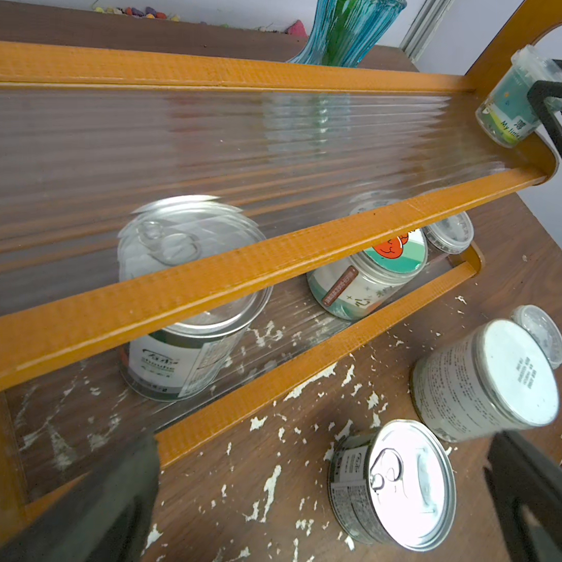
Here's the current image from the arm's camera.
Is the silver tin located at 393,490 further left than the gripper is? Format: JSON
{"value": false}
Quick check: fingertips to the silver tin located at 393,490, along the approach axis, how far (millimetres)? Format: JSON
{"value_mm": 80}
